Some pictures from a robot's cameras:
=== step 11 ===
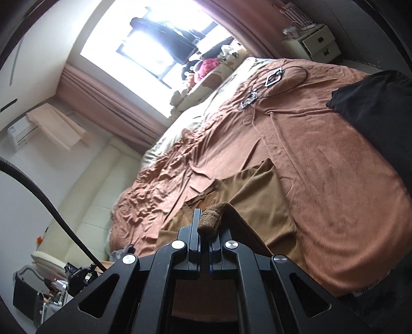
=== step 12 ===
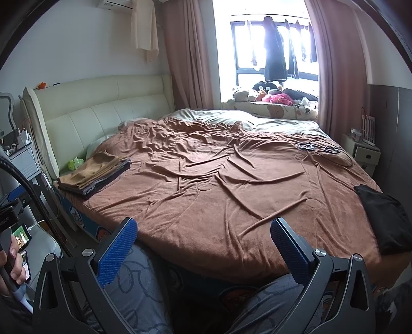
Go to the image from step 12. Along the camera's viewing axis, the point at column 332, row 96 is 1.2 m out.
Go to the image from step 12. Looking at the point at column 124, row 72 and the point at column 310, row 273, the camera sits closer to the point at column 310, row 273.
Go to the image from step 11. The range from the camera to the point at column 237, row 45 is 1.3 m.
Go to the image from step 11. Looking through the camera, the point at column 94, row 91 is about 1.4 m away.
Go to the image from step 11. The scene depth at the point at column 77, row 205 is 1.1 m.
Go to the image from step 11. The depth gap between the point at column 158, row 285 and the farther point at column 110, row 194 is 1.3 m.
